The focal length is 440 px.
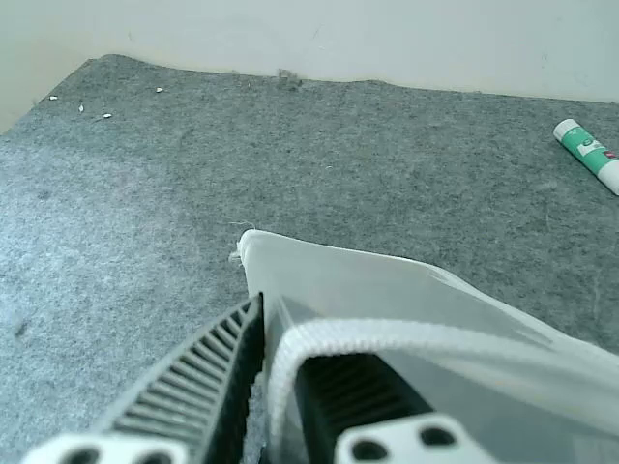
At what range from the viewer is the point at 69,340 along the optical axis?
0.986 ft

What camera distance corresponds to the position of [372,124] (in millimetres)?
435

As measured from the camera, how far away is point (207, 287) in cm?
32.7

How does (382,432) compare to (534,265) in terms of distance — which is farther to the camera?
(534,265)

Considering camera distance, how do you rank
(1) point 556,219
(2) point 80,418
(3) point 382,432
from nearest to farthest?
(3) point 382,432, (2) point 80,418, (1) point 556,219

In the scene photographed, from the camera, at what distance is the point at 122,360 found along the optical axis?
291mm

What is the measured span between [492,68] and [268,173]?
0.26 meters

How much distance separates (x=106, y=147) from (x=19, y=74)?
31.1 centimetres

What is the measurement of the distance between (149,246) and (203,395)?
28.3 centimetres

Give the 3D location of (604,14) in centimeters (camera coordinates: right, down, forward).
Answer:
(26.7, -20.0, 39.0)

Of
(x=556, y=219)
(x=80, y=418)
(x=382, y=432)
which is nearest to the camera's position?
(x=382, y=432)

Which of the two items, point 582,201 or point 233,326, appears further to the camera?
point 582,201

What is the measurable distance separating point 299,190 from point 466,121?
0.18 meters

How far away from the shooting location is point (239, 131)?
437 millimetres

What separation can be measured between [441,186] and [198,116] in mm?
255

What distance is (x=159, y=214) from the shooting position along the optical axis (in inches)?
14.69

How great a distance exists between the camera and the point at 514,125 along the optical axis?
1.389ft

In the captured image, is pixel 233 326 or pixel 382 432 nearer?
pixel 382 432

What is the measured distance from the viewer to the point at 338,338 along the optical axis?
0.341 ft

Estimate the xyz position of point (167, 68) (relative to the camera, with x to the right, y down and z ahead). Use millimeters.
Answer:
(-165, -197, 515)

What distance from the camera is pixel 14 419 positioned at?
0.27 m

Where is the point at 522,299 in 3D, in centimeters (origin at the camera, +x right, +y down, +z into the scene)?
(15.2, 4.5, 31.2)

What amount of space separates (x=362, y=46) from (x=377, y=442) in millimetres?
460
